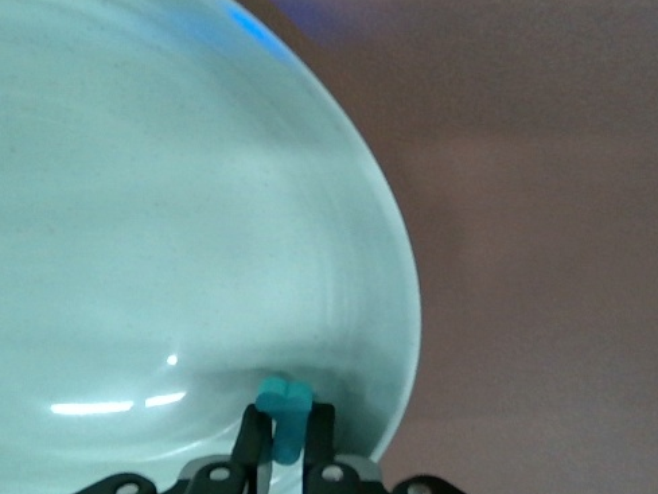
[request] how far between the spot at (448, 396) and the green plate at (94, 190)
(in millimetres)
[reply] approx. 124mm
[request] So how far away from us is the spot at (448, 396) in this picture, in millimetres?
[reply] approx. 171mm
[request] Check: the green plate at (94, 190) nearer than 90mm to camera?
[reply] no
